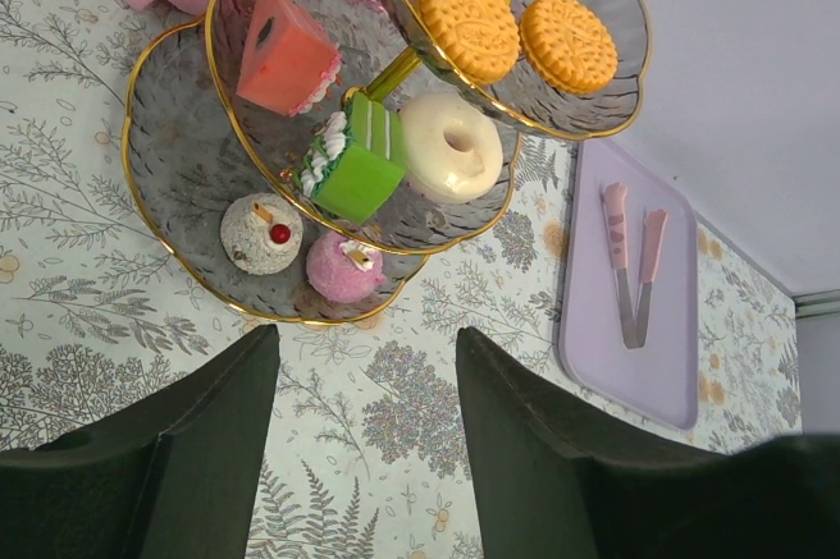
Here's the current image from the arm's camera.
Q: If the gripper ignored the item closer to the image's top edge, which of the doughnut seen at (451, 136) or the pink cupcake would it pick?
A: The pink cupcake.
Q: With scissors working down from the picture's top, which of the doughnut or the pink cupcake do they reach first?
A: The doughnut.
